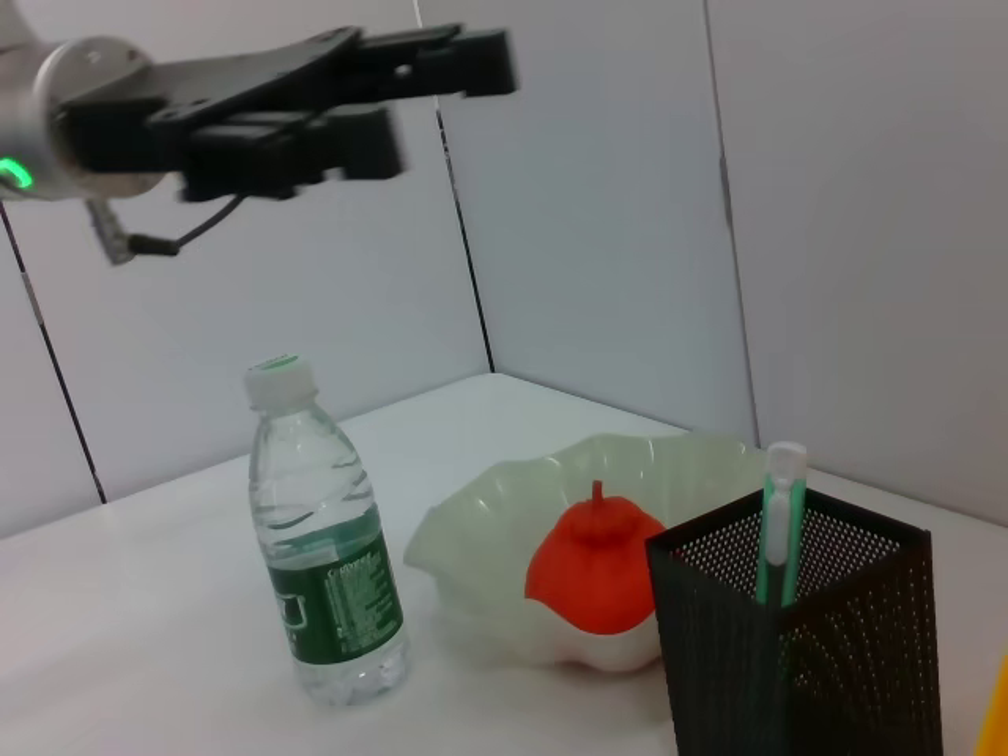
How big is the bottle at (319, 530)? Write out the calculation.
Actual span ~ 17.9 cm
Edge pixels: (274, 360), (365, 701)
Span in the image = sqrt((365 - 274)**2 + (701 - 360)**2) = 353 px
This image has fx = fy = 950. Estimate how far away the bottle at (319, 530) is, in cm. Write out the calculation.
Distance = focal length * actual span / span in the image = 950 * 17.9 / 353 = 48.2 cm
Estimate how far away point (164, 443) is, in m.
0.88
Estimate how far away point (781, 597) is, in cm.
38.0
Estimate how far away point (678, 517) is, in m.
0.58
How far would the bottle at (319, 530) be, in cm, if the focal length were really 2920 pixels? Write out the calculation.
Distance = focal length * actual span / span in the image = 2920 * 17.9 / 353 = 148.1 cm
